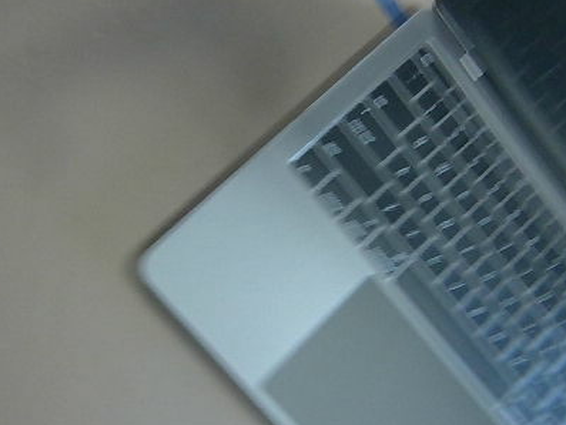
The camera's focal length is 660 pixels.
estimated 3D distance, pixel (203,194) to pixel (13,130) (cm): 9.3
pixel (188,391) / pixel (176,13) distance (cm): 18.5
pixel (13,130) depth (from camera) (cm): 29.9
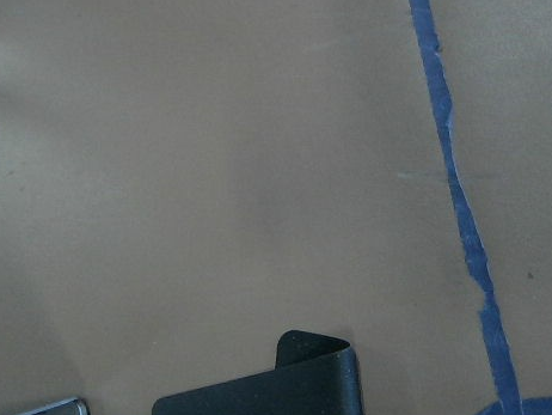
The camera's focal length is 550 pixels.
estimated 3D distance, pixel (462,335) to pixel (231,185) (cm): 15.7
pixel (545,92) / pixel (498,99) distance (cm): 2.1
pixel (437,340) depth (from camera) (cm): 27.0
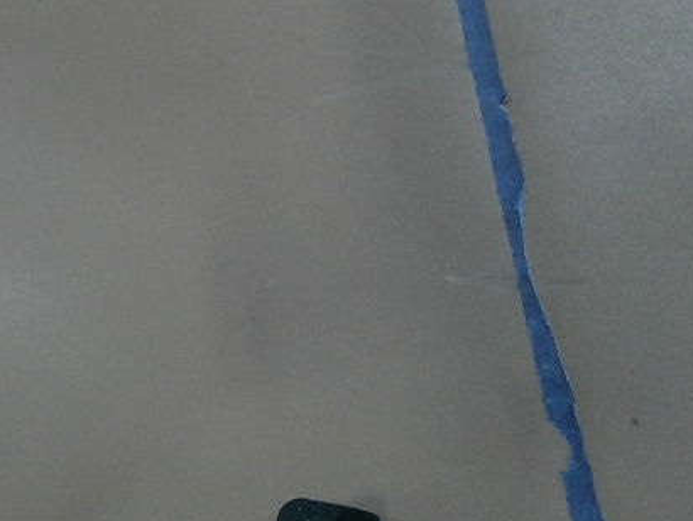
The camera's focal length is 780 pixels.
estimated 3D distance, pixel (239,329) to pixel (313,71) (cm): 11.2
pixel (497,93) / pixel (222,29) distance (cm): 13.3
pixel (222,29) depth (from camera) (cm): 35.7
